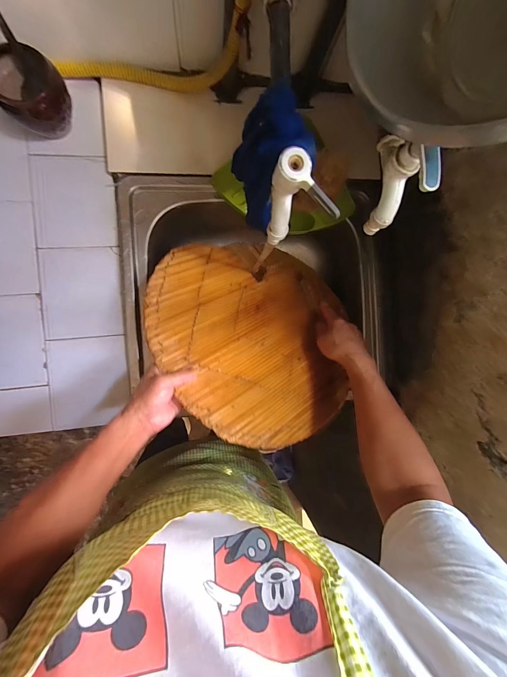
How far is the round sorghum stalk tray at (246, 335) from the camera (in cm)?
49.2
